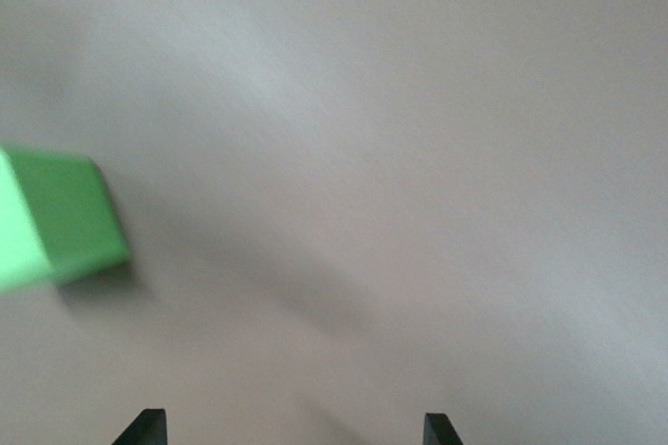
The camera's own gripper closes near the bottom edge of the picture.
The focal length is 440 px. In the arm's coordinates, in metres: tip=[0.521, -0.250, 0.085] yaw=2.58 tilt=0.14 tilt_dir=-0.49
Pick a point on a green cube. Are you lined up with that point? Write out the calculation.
Green cube: pixel (33, 220)
Where the gripper would land: (327, 362)
Error right in the picture ≈ -0.127 m
Error up in the picture ≈ 0.083 m
Picture right, in the arm's axes = (cos(yaw), sin(yaw)) = (cos(2.58), sin(2.58)) = (-0.846, 0.533)
Picture up, in the arm's axes = (-sin(yaw), cos(yaw)) = (-0.533, -0.846)
Move = error right × picture right + error up × picture up = -0.127 × (-0.846, 0.533) + 0.083 × (-0.533, -0.846) = (0.063, -0.138) m
Target = tip + move = (0.521, -0.250) + (0.063, -0.138) = (0.584, -0.388) m
Length of the move = √(0.063² + (-0.138)²) = 0.152 m
Lined up (within 0.02 m)? 0.152 ≥ 0.02, so no
